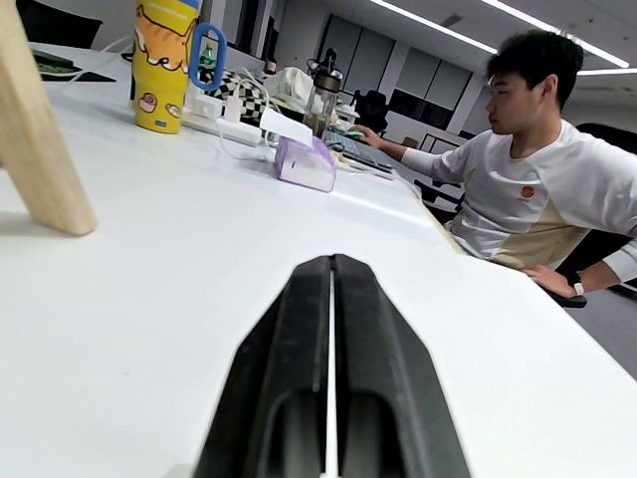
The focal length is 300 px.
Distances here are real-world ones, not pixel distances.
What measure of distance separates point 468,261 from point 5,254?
0.48 m

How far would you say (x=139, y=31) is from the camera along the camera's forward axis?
44.7cm

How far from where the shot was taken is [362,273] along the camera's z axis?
8.1 centimetres

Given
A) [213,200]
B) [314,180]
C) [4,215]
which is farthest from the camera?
[314,180]

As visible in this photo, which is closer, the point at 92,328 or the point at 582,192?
the point at 92,328

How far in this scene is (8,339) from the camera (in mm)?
138

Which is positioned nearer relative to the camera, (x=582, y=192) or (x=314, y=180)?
(x=314, y=180)

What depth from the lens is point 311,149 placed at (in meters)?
0.49

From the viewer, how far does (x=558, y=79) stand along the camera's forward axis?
78.7 cm

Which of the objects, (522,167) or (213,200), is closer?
(213,200)

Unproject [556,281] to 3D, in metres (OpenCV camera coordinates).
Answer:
(0.654, 0.079, 0.854)

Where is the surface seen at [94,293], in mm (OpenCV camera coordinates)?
(-134, 23, 176)

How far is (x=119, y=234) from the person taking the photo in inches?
9.14

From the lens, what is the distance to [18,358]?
0.13 m

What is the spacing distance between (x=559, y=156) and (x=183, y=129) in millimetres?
951

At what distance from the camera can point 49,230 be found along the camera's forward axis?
210mm

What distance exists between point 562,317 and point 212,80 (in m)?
0.63

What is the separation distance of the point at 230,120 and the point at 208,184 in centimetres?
33.1

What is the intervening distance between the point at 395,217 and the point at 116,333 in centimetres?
44.0

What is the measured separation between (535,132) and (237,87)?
2.624 ft

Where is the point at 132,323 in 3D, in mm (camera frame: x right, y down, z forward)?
(-106, 39, 168)

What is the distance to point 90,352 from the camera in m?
0.15

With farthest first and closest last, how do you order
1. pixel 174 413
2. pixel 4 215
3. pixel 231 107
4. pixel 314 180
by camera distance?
pixel 231 107
pixel 314 180
pixel 4 215
pixel 174 413
